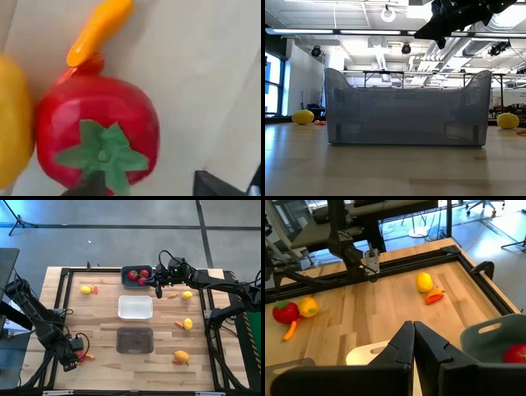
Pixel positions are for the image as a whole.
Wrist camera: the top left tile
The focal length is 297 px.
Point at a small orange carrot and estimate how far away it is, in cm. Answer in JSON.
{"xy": [101, 21], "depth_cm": 17.0}
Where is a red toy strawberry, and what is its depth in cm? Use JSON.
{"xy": [97, 141], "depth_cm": 13.8}
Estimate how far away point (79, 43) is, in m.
0.170
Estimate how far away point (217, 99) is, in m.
0.225
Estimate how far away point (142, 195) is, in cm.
23.2
